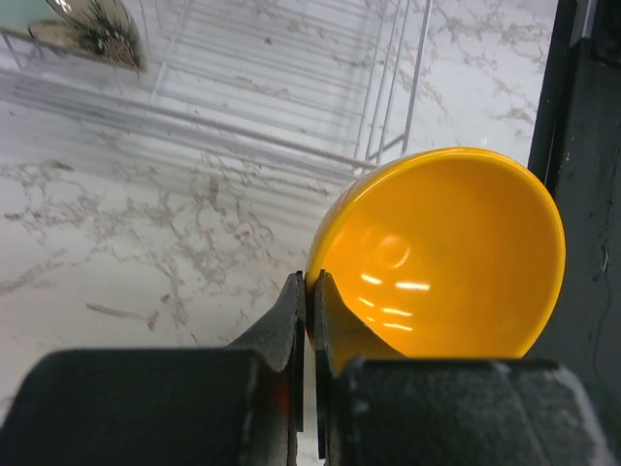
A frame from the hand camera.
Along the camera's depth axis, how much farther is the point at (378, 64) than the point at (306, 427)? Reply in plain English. Roughly 295 millimeters farther from the camera.
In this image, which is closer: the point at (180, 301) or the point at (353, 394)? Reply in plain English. The point at (353, 394), I think.
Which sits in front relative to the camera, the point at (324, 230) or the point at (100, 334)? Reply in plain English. The point at (324, 230), I think.
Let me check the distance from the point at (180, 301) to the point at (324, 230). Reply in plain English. Roughly 241 millimeters.
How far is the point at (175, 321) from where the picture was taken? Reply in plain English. About 330 millimeters from the camera.
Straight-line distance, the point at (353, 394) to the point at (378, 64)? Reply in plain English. Close to 418 millimeters.
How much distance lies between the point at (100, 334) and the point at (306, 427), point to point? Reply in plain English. Close to 284 millimeters.
